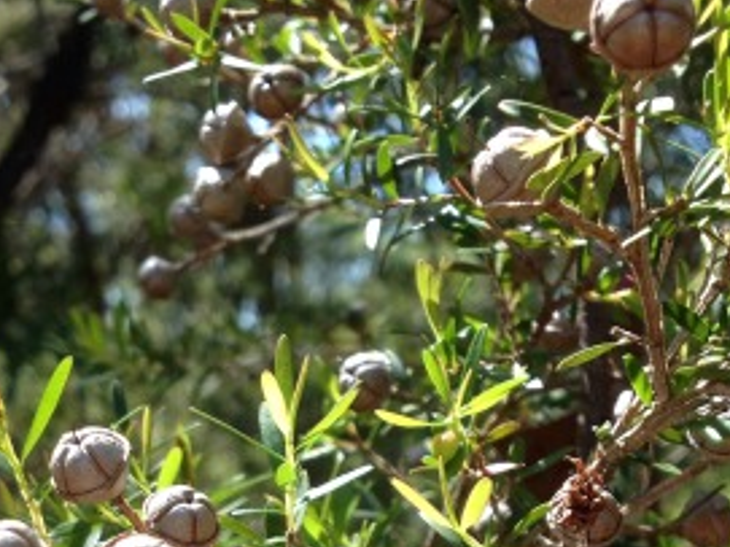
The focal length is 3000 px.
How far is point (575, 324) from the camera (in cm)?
42.1
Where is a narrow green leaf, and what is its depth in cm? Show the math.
Position in the image: (47, 408)
Opposite edges: (22, 459), (68, 359)
Apparent size = sqrt((68 - 22)^2 + (459 - 359)^2) = 110 px
True size ≈ 1.3 cm
Distance from the camera = focal length * true size / apparent size = 3000 * 1.3 / 110 = 35.5 cm
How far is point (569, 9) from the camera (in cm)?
31.4
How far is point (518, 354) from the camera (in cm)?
40.3
